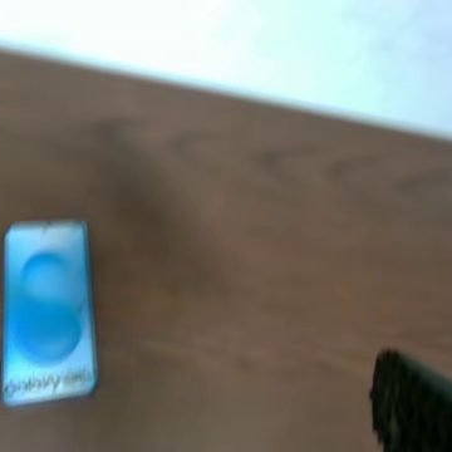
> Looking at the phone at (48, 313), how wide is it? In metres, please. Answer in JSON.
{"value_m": 0.074}
